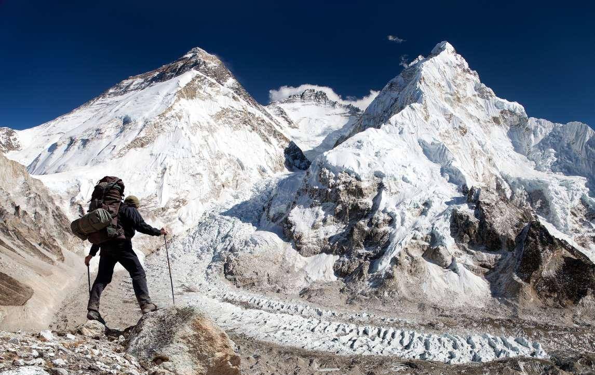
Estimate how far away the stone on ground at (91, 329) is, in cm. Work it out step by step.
Edge pixels: (77, 328), (105, 333)
Physical size ≈ 39.6 cm
Apparent size = √((105 − 77)² + (333 − 328)²) = 28 px
Focal length ≈ 340 px
Depth = focal length × physical size / apparent size = 340 × 39.6 / 28 = 480.9 cm
